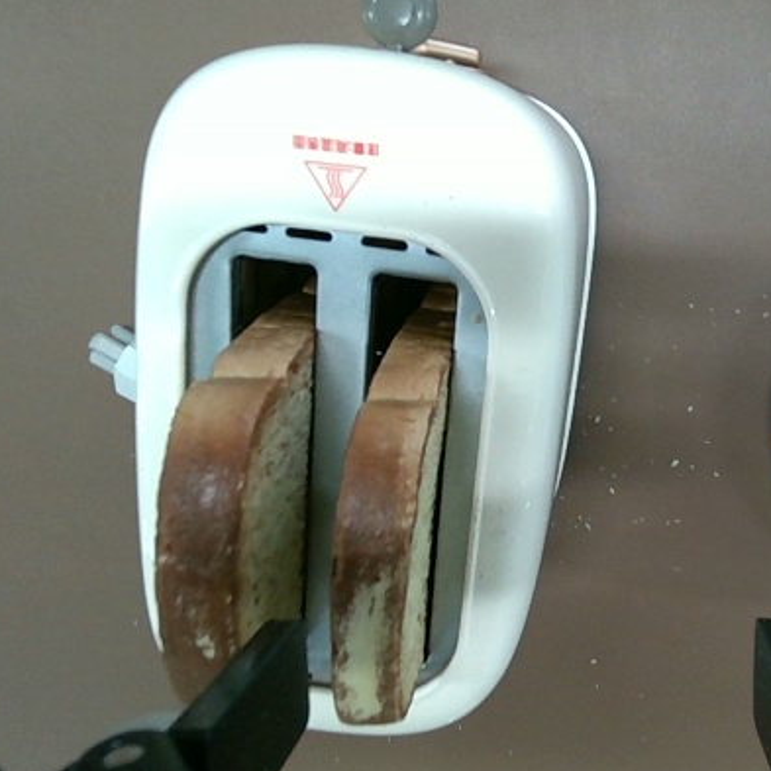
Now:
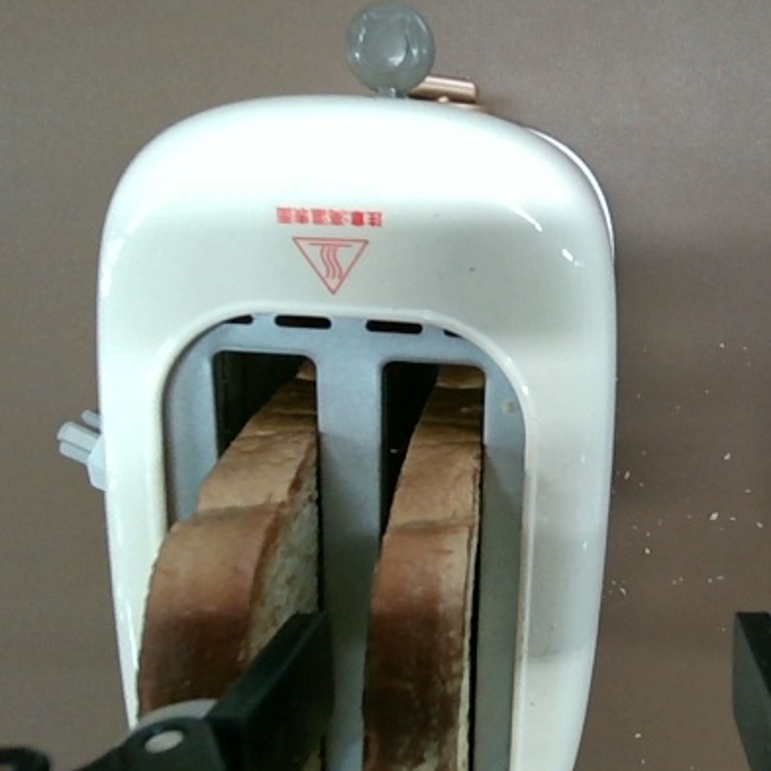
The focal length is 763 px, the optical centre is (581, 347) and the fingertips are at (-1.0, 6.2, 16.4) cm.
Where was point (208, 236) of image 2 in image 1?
[235, 155]
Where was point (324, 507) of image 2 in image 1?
[317, 395]
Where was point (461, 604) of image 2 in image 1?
[418, 461]
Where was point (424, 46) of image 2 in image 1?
[428, 10]
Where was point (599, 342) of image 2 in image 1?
[558, 269]
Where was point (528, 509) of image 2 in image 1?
[487, 406]
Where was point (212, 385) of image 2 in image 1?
[230, 284]
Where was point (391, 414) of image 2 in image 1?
[378, 321]
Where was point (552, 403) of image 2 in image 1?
[513, 316]
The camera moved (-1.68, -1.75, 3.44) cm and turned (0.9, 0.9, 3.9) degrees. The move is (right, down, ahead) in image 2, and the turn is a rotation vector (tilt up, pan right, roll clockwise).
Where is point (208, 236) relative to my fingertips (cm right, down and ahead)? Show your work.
In image 1: (235, 155)
Lens distortion: small
Without the rotation = (235, 155) rotated by (-0.9, -0.9, -3.9) degrees = (210, 191)
Disparity in y = 191 - 236 = -45 px
Pixels from centre = 191 - 347 = -156 px
Depth = (focal length × move down - pixels from centre × move ahead) / disparity = (763 × (-1.75) - (-156) × 3.44) / (-45) = (-1335.25 - (-536.64)) / (-45) = -798.61 / (-45) = 17.7 cm
Right of the camera = (x - centre x) × depth / focal length = (208 - 581) × 17.7 / 763 = -8.7 cm
Down from the camera = (y - centre y) × depth / focal length = (236 - 347) × 17.7 / 763 = -2.6 cm
From the fingertips = (right, down, depth) - fingertips = (-8.7, -2.6, 17.7) - (-1.0, 6.2, 16.4) = (-7.7, -8.8, 1.3) cm
If I closed now, would that point be between the fingertips? no
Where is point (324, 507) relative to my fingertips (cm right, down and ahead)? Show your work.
In image 1: (317, 395)
Lens distortion: small
Without the rotation = (317, 395) rotated by (-0.9, -0.9, -3.9) degrees = (307, 426)
Disparity in y = 426 - 507 = -81 px
Pixels from centre = 426 - 347 = 79 px
Depth = (focal length × move down - pixels from centre × move ahead) / disparity = (763 × (-1.75) - 79 × 3.44) / (-81) = (-1335.25 - 271.76) / (-81) = -1607.01 / (-81) = 19.8 cm
Right of the camera = (x - centre x) × depth / focal length = (324 - 581) × 19.8 / 763 = -6.7 cm
Down from the camera = (y - centre y) × depth / focal length = (507 - 347) × 19.8 / 763 = 4.2 cm
From the fingertips = (right, down, depth) - fingertips = (-6.7, 4.2, 19.8) - (-1.0, 6.2, 16.4) = (-5.7, -2.0, 3.4) cm
If I closed now, would that point be between the fingertips? no
